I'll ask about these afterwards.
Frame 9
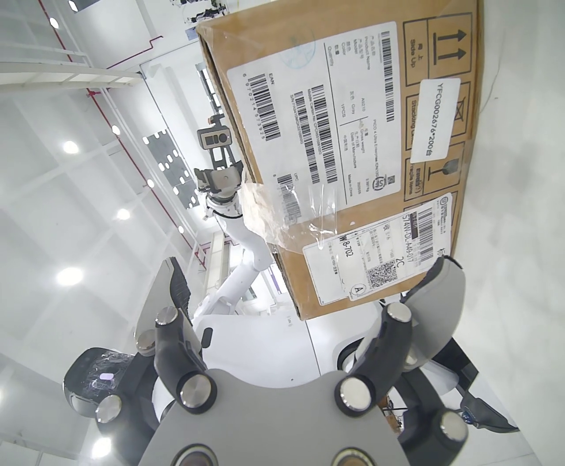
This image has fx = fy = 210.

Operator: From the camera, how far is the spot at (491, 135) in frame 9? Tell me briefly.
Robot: I'd say 130mm.
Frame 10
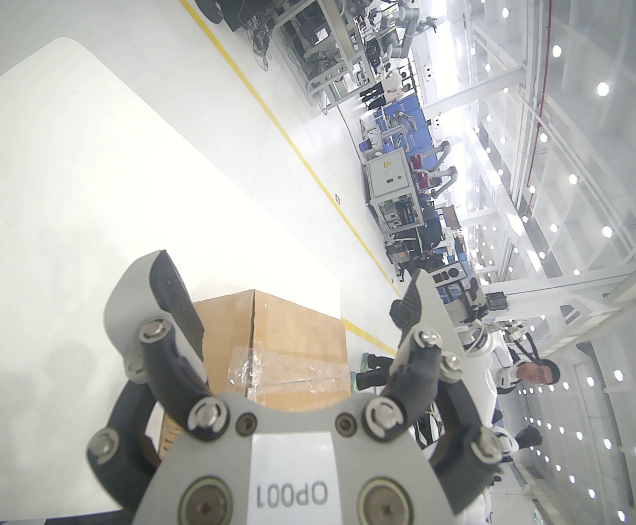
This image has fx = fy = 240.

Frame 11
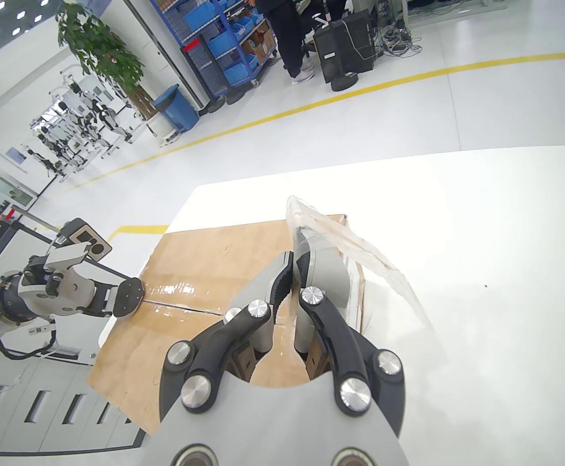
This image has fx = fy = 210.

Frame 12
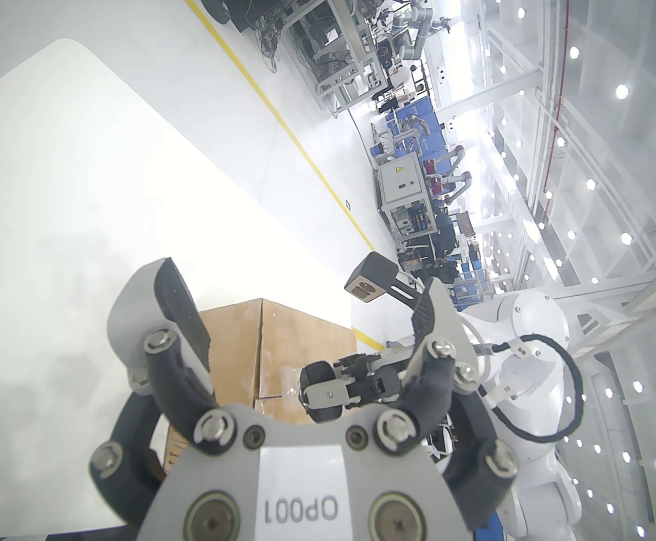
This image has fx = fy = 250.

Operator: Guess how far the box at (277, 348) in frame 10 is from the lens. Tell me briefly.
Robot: The depth is 336mm.
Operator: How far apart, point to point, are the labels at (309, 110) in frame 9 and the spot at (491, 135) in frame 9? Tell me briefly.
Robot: They're about 126mm apart.
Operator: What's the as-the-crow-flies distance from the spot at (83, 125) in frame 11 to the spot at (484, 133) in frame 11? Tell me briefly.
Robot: Just about 5877mm.
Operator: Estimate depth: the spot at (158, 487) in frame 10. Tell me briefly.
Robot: Approximately 49mm.
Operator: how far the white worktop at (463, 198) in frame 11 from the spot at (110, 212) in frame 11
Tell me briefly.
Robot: My estimate is 3531mm.
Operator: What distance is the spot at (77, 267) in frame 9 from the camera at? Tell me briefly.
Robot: The camera is 3318mm from the spot at (77, 267) in frame 9.
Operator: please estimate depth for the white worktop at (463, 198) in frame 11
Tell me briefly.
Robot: Estimated at 338mm.
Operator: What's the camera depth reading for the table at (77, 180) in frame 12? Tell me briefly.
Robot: Somewhere near 305mm.
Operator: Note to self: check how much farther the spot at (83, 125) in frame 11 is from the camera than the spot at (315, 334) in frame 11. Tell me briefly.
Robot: Close to 3732mm.
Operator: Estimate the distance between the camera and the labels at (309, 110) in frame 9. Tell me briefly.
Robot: The labels at (309, 110) in frame 9 sits about 123mm away.
